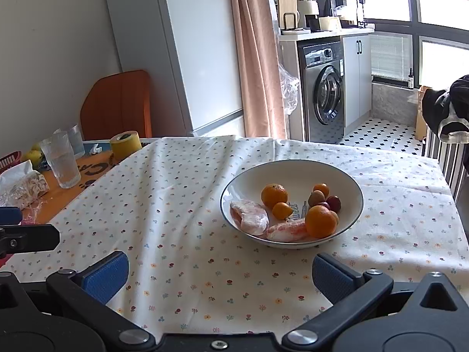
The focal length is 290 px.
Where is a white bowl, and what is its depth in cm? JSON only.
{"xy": [297, 176], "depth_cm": 46.8}
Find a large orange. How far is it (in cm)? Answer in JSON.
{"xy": [320, 222], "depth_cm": 32.4}
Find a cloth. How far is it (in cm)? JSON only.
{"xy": [198, 276], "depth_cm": 34.8}
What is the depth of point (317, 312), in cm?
27.3
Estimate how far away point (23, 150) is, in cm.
118.2
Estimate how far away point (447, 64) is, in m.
1.831
